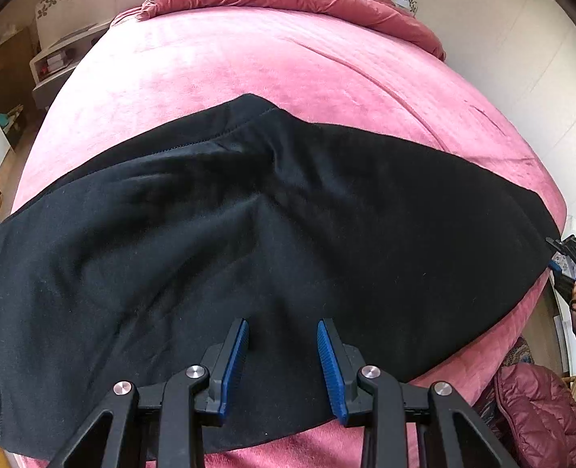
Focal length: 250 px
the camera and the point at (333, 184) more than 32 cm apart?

Nope

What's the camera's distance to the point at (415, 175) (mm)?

~214 mm

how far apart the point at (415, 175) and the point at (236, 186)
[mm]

~167 mm

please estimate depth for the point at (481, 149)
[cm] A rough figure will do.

~36 cm

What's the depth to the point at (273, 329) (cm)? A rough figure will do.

~13 cm

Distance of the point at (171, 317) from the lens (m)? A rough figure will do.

~0.13 m

